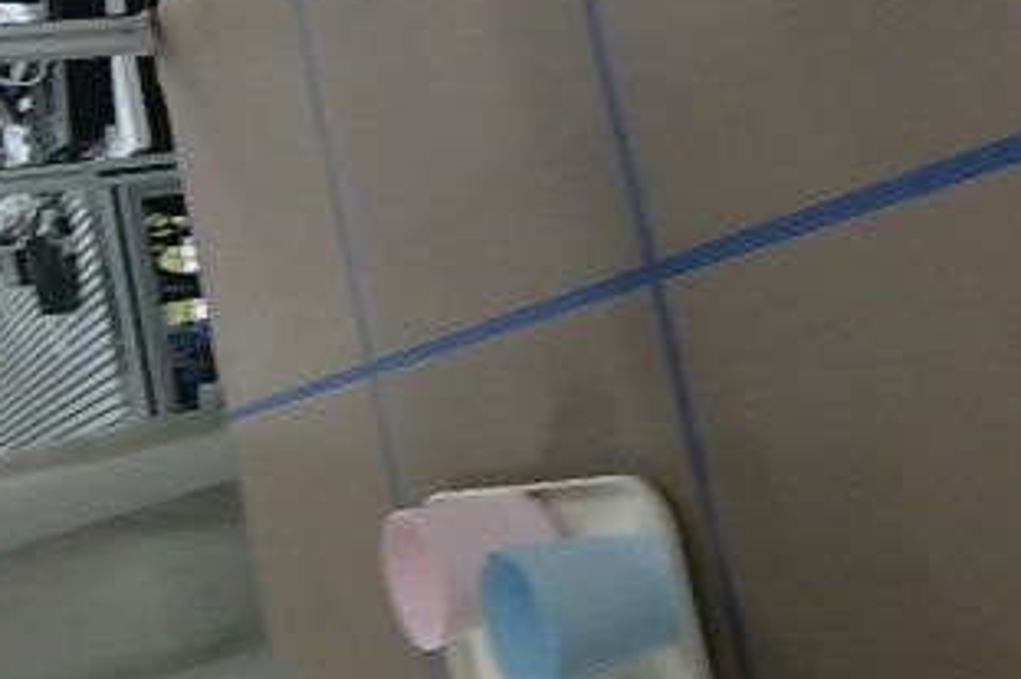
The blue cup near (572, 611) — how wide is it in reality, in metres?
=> That'd be about 0.065 m.
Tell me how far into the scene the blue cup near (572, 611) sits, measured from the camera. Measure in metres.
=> About 0.735 m from the camera.
